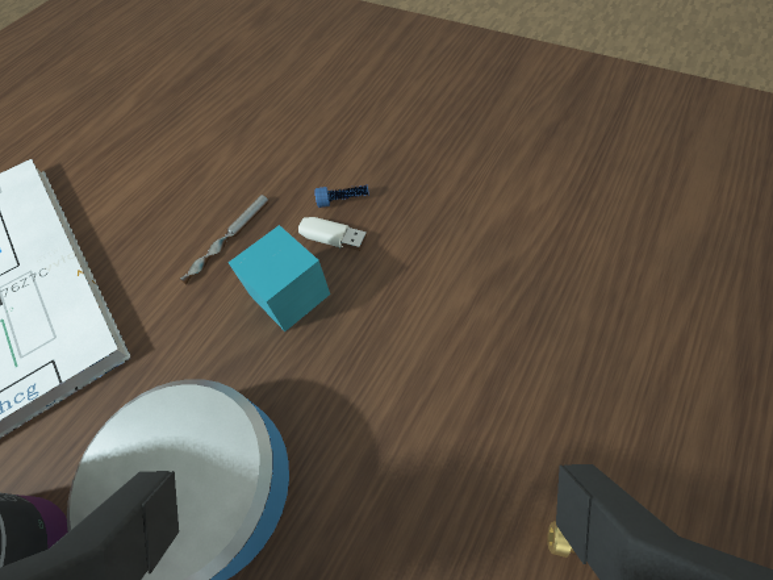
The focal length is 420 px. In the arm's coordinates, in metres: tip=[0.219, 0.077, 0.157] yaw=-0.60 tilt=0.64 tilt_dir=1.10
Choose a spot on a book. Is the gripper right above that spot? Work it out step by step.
Book: pixel (23, 308)
Spot straight below the gripper: (386, 513)
Offset right in the picture ≈ -0.207 m
Offset up in the picture ≈ 0.111 m
Picture right, in the arm's axes = (cos(yaw), sin(yaw)) = (cos(-0.60), sin(-0.60)) = (0.825, -0.565)
Picture up, in the arm's axes = (-sin(yaw), cos(yaw)) = (0.565, 0.825)
Move = offset right · picture right + offset up · picture up = -0.207 · (0.825, -0.565) + 0.111 · (0.565, 0.825) = (-0.108, 0.209) m
Target = tip + move = (0.219, 0.077) + (-0.108, 0.209) = (0.111, 0.286) m
Distance to move = √((-0.108)² + 0.209²) = 0.235 m
Lined up (within 0.02 m)? 0.235 ≥ 0.02, so no
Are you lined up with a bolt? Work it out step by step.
Bolt: pixel (327, 197)
Spot straight below the gripper: (386, 513)
Offset right in the picture ≈ -0.032 m
Offset up in the picture ≈ 0.183 m
Picture right, in the arm's axes = (cos(yaw), sin(yaw)) = (cos(-0.60), sin(-0.60)) = (0.825, -0.565)
Picture up, in the arm's axes = (-sin(yaw), cos(yaw)) = (0.565, 0.825)
Move = offset right · picture right + offset up · picture up = -0.032 · (0.825, -0.565) + 0.183 · (0.565, 0.825) = (0.077, 0.169) m
Target = tip + move = (0.219, 0.077) + (0.077, 0.169) = (0.296, 0.246) m
Distance to move = √(0.077² + 0.169²) = 0.186 m
Lined up (within 0.02 m)? 0.186 ≥ 0.02, so no
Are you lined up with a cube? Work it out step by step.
Cube: pixel (281, 276)
Spot straight below the gripper: (386, 513)
Offset right in the picture ≈ -0.048 m
Offset up in the picture ≈ 0.108 m
Picture right, in the arm's axes = (cos(yaw), sin(yaw)) = (cos(-0.60), sin(-0.60)) = (0.825, -0.565)
Picture up, in the arm's axes = (-sin(yaw), cos(yaw)) = (0.565, 0.825)
Move = offset right · picture right + offset up · picture up = -0.048 · (0.825, -0.565) + 0.108 · (0.565, 0.825) = (0.021, 0.116) m
Target = tip + move = (0.219, 0.077) + (0.021, 0.116) = (0.240, 0.193) m
Distance to move = √(0.021² + 0.116²) = 0.118 m
Lined up (within 0.02 m)? 0.118 ≥ 0.02, so no
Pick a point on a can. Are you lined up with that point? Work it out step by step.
Can: pixel (210, 479)
Spot straight below the gripper: (386, 513)
Offset right in the picture ≈ -0.068 m
Offset up in the picture ≈ 0.012 m
Picture right, in the arm's axes = (cos(yaw), sin(yaw)) = (cos(-0.60), sin(-0.60)) = (0.825, -0.565)
Picture up, in the arm's axes = (-sin(yaw), cos(yaw)) = (0.565, 0.825)
Move = offset right · picture right + offset up · picture up = -0.068 · (0.825, -0.565) + 0.012 · (0.565, 0.825) = (-0.049, 0.048) m
Target = tip + move = (0.219, 0.077) + (-0.049, 0.048) = (0.170, 0.125) m
Distance to move = √((-0.049)² + 0.048²) = 0.069 m
Lined up (within 0.02 m)? 0.069 ≥ 0.02, so no
